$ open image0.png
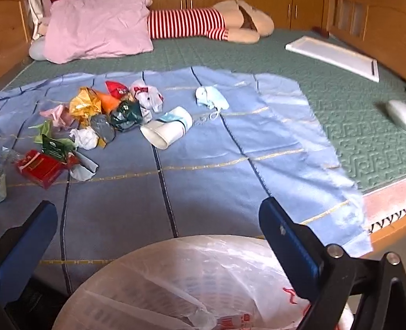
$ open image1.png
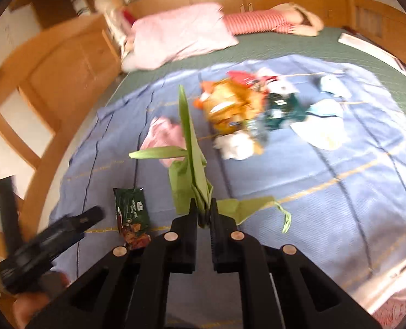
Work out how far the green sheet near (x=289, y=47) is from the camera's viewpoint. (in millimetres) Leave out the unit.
512
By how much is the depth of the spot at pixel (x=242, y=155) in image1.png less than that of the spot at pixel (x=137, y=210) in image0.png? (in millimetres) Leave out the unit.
92
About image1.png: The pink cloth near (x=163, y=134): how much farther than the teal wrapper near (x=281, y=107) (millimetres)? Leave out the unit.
92
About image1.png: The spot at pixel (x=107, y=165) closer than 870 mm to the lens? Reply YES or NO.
YES
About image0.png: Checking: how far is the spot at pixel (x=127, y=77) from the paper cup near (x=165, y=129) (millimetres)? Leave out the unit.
371
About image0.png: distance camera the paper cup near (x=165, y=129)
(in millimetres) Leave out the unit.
447
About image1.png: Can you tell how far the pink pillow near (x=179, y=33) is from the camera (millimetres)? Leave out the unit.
611
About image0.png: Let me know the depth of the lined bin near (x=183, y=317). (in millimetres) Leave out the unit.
324
